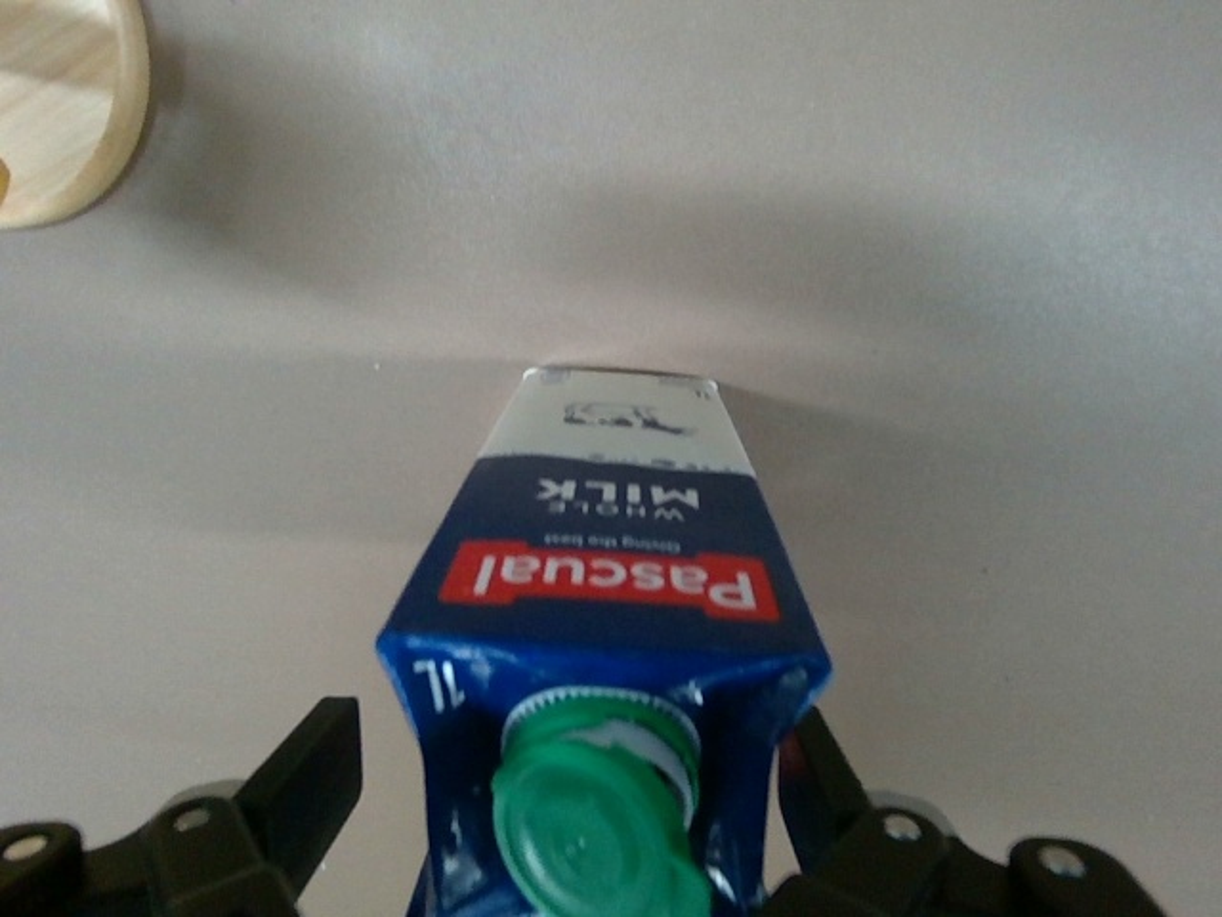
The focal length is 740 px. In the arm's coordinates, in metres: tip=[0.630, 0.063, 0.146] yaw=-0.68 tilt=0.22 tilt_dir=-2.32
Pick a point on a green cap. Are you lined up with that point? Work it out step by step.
Green cap: pixel (596, 788)
Going straight down, the gripper lands at: (597, 507)
Offset right in the image: about 0.010 m
Offset up in the image: about 0.037 m (measured in the arm's xy plane; from this camera angle, the point appears below the landing spot)
Image right, in the arm's axes = (cos(yaw), sin(yaw)) = (cos(-0.68), sin(-0.68)) = (0.778, -0.629)
Image up, in the arm's axes = (-sin(yaw), cos(yaw)) = (0.629, 0.778)
Move = offset right * image right + offset up * image up = 0.010 * (0.778, -0.629) + 0.037 * (0.629, 0.778) = (0.031, 0.022) m
Target = tip + move = (0.630, 0.063) + (0.031, 0.022) = (0.661, 0.085) m
Length of the move = sqrt(0.031^2 + 0.022^2) = 0.038 m
Lined up (within 0.02 m)? 0.038 >= 0.02, so no
